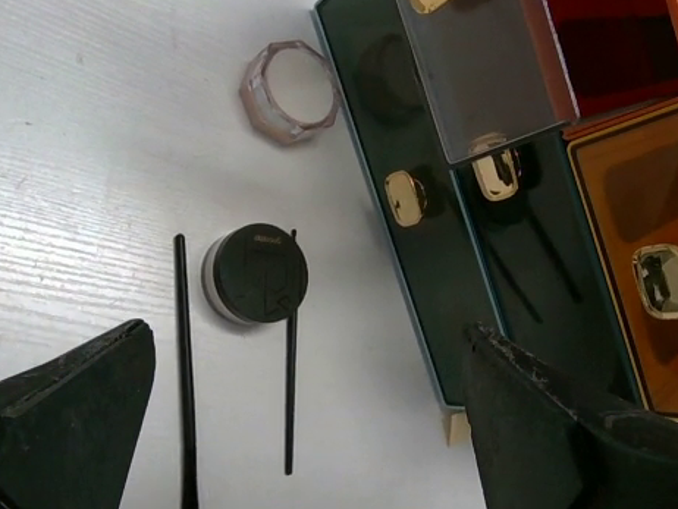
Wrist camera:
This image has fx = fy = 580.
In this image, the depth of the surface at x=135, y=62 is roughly 0.35 m.
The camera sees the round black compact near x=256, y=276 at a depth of 0.35 m.
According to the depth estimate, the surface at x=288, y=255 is 0.36 m from the camera.
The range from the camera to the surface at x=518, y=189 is 0.35 m.
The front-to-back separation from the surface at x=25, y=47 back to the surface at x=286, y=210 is 0.09 m.
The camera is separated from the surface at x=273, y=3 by 0.43 m.
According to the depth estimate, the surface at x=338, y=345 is 0.41 m from the camera.
